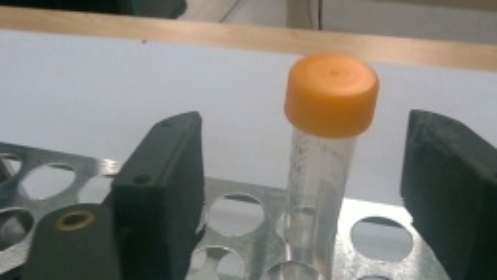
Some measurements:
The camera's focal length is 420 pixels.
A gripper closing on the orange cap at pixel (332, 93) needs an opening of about 0.02 m.
